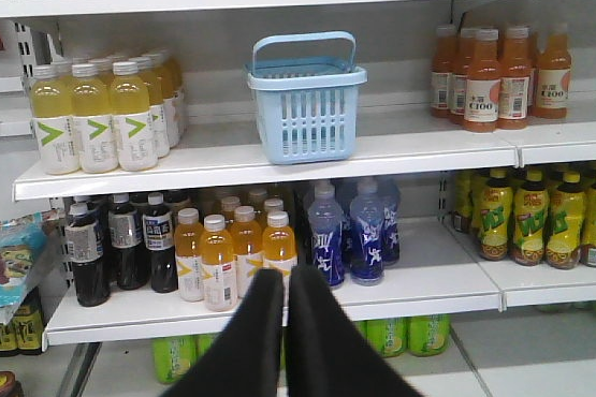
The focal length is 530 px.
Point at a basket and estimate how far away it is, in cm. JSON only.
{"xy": [306, 97], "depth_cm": 86.7}
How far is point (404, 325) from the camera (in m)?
1.23
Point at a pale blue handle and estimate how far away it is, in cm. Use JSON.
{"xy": [335, 34], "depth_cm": 86.7}
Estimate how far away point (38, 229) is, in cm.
119.5
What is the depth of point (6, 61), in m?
1.16
